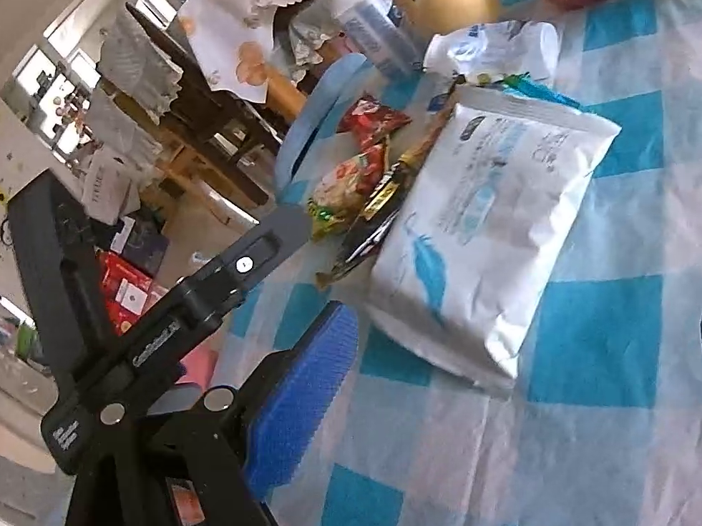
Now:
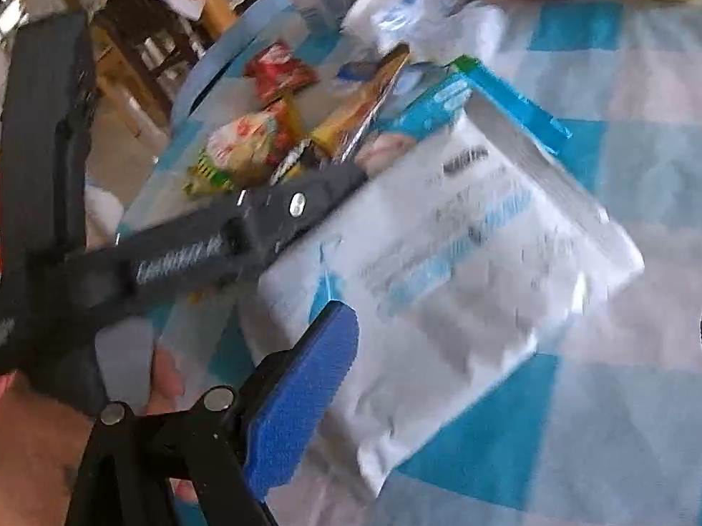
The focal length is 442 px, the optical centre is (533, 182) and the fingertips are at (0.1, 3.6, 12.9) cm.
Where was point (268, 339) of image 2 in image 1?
[392, 305]
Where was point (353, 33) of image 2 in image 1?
[433, 71]
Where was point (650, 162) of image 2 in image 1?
[701, 113]
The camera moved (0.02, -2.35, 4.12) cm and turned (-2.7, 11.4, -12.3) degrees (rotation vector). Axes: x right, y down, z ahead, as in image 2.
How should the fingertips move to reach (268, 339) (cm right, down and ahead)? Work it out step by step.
Match in image 1: (392, 305)
Lens distortion: too large to triangulate
Estimated depth ≈ 13.7 cm
Right of the camera ≈ -10.0 cm
Down from the camera ≈ 5.9 cm
Offset = (right, down, depth) - fingertips = (-10.0, 5.9, 13.7) - (0.1, 3.6, 12.9) = (-10.1, 2.3, 0.8) cm
Between the fingers? no
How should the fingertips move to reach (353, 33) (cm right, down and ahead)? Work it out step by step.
Match in image 1: (433, 71)
Lens distortion: too large to triangulate
Estimated depth ≈ 23.9 cm
Right of the camera ≈ -10.9 cm
Down from the camera ≈ -9.0 cm
Offset = (right, down, depth) - fingertips = (-10.9, -9.0, 23.9) - (0.1, 3.6, 12.9) = (-11.0, -12.6, 11.0) cm
Between the fingers? no
